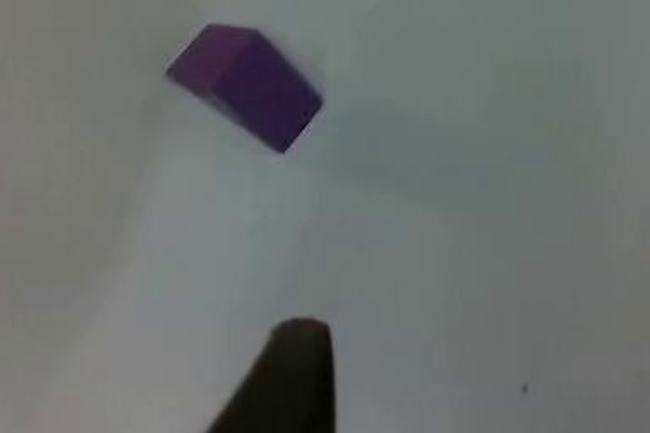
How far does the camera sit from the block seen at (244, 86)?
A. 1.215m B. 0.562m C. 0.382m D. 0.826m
C
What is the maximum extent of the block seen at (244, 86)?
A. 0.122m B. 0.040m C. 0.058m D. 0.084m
C
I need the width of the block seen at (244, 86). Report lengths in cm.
3.2cm
